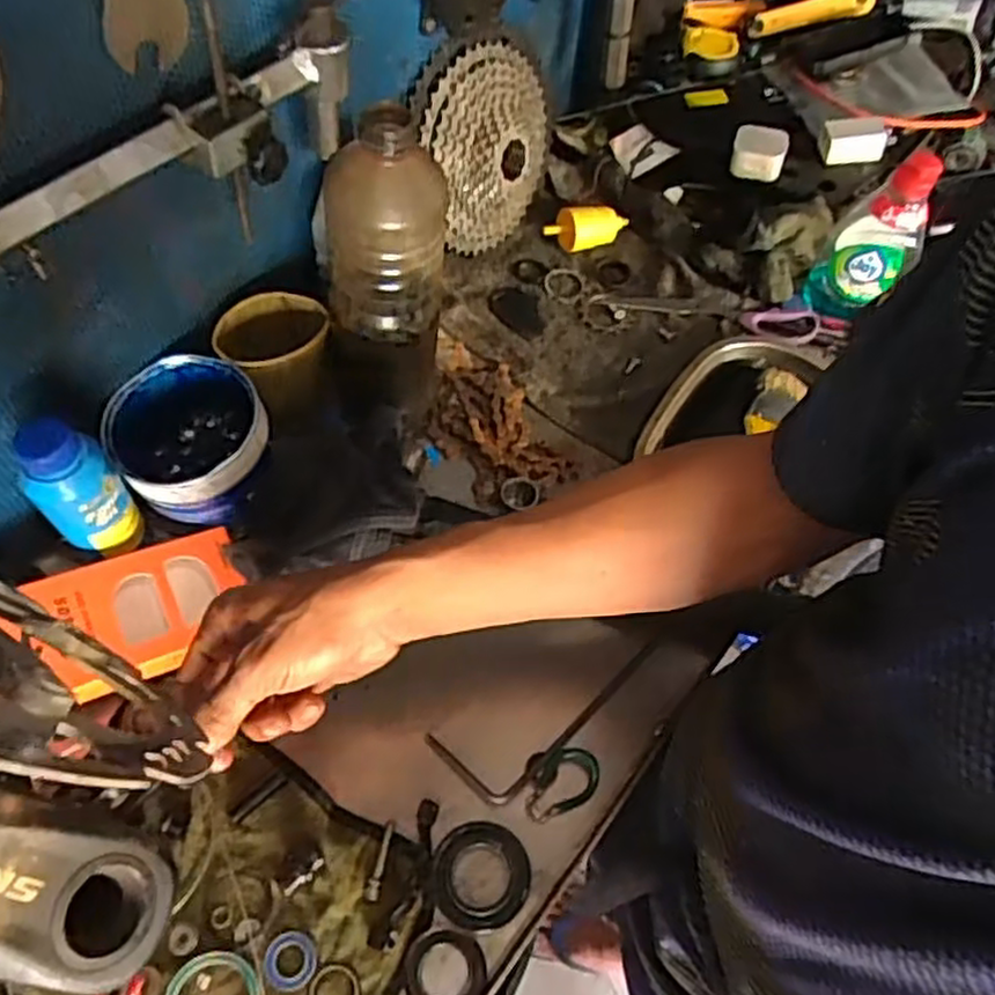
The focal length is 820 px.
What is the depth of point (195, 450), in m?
0.54
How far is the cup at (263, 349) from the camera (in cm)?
62.4
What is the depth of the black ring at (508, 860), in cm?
50.2
